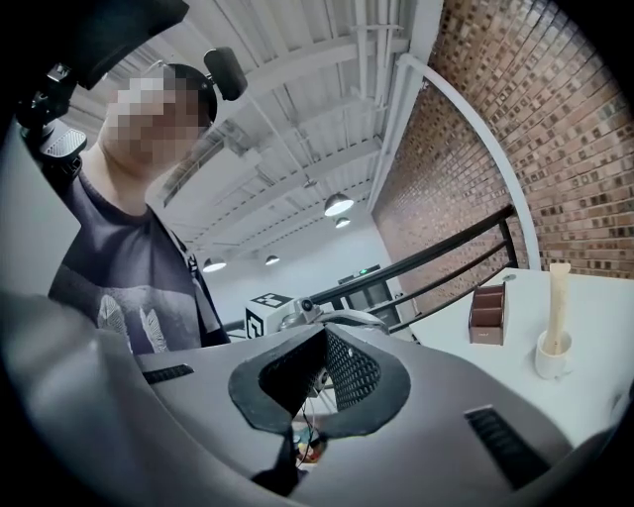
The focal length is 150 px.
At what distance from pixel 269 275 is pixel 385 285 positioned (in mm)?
4467

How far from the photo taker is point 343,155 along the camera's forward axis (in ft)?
7.857

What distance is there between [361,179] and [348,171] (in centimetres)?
81.8

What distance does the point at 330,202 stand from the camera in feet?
7.220

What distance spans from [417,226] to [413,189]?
0.716 meters

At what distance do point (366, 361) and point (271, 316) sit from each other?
12.9 centimetres

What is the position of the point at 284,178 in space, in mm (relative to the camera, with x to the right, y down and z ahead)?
(-683, -1398, 2635)

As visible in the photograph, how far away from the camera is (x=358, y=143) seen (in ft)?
7.576

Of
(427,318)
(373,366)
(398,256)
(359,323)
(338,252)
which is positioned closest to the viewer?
(373,366)

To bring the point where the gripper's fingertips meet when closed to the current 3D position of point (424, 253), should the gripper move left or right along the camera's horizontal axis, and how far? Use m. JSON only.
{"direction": "right", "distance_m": 0.632}

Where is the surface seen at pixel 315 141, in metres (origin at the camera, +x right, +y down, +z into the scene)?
(-0.082, -1.690, 1.971)

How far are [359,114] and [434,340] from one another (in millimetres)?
2585

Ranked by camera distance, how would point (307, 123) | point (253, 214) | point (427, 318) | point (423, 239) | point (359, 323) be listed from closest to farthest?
point (359, 323) < point (427, 318) < point (307, 123) < point (423, 239) < point (253, 214)

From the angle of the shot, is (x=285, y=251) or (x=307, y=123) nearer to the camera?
(x=307, y=123)

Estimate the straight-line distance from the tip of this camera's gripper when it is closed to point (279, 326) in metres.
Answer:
0.089

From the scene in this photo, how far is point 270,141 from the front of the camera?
1.472 m

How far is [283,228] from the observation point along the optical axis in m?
4.466

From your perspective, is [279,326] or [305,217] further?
[305,217]

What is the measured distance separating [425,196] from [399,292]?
4481 mm

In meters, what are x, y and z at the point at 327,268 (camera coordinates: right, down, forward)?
(0.227, 0.573, 5.160)

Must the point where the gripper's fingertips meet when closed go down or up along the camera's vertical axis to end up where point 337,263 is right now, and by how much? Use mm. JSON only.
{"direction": "down", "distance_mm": 347}

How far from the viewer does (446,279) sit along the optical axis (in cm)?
76.6

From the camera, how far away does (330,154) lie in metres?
2.418

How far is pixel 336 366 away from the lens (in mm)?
89

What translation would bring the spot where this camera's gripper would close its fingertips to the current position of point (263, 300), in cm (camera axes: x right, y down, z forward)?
(-7.6, 1.6, 9.5)

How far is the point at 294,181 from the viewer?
2.627 metres

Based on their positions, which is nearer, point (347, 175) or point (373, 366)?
point (373, 366)
